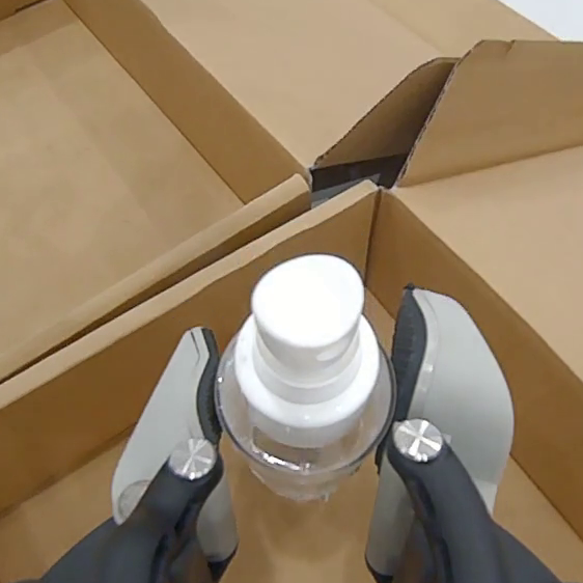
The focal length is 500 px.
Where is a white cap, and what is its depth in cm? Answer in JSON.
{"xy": [305, 353], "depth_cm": 8.3}
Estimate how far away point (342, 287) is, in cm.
8.6
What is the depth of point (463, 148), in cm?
20.5
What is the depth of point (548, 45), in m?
0.200
